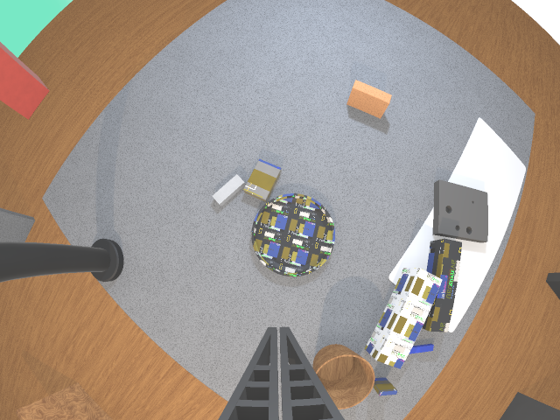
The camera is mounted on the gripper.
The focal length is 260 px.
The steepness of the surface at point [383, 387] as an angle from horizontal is 89°.
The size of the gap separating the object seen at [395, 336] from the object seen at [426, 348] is 0.022 metres.
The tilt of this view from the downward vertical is 12°.
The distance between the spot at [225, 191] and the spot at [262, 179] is 0.072 metres.
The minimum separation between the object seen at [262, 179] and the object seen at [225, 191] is 0.005 metres.
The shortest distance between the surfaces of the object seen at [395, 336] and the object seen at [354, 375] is 0.015 metres.
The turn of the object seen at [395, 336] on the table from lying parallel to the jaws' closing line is 61°.
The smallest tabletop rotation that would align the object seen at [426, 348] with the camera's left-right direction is 4°.
